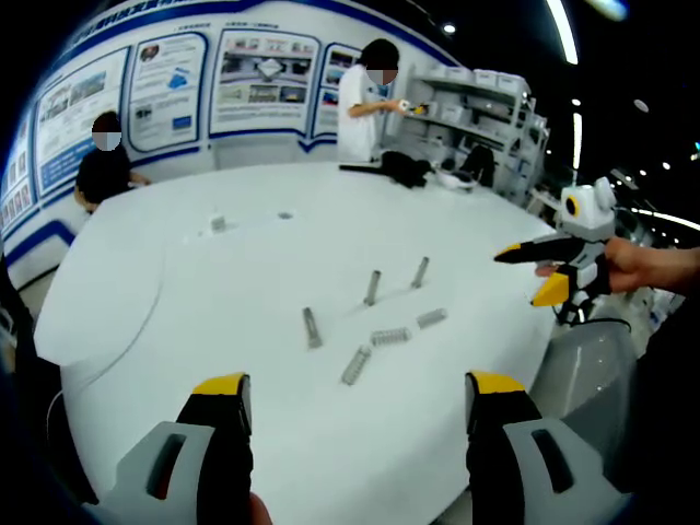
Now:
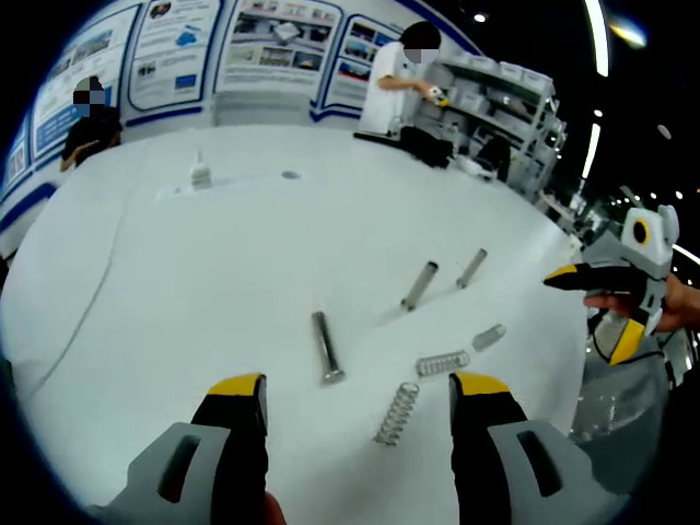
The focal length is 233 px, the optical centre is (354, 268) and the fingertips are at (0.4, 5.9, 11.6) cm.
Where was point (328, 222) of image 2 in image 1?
[316, 251]
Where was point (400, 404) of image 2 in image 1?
[358, 360]
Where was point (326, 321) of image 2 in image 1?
[311, 313]
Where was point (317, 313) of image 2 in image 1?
[306, 308]
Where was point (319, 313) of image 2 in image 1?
[307, 308]
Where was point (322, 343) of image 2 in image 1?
[309, 323]
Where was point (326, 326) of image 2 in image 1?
[311, 315]
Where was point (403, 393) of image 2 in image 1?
[360, 354]
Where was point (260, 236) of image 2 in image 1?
[268, 265]
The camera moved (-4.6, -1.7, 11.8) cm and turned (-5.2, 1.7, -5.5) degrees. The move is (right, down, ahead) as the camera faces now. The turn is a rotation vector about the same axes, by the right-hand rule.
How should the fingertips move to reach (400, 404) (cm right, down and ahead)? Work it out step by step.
Same point in image 1: (358, 360)
Lens distortion: too large to triangulate
Depth by eye ~ 15.0 cm
Right of the camera ~ 3.5 cm
Down from the camera ~ 10.2 cm
From the fingertips = (right, down, depth) - fingertips = (3.5, 10.2, 15.0) - (0.4, 5.9, 11.6) = (3.1, 4.3, 3.4) cm
Would the fingertips close on that exact spot? no
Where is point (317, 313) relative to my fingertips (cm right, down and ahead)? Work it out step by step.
Same point in image 1: (306, 308)
Lens distortion: small
Corrected for the turn = (306, 308) rotated by (5.2, -1.7, 5.5) degrees = (297, 282)
Disparity in y = 282 - 313 = -31 px
Pixels from centre = 282 - 268 = 14 px
Depth = (focal length * move down - pixels from centre * move ahead) / disparity = (233 * (-1.7) - 14 * 11.8) / (-31) = (-396.1 - 165.2) / (-31) = -561.3 / (-31) = 18.1 cm
Right of the camera = (x - centre x) * depth / focal length = (317 - 354) * 18.1 / 233 = -2.9 cm
Down from the camera = (y - centre y) * depth / focal length = (313 - 268) * 18.1 / 233 = 3.5 cm
From the fingertips = (right, down, depth) - fingertips = (-2.9, 3.5, 18.1) - (0.4, 5.9, 11.6) = (-3.3, -2.4, 6.5) cm
Would the fingertips close on that exact spot? no
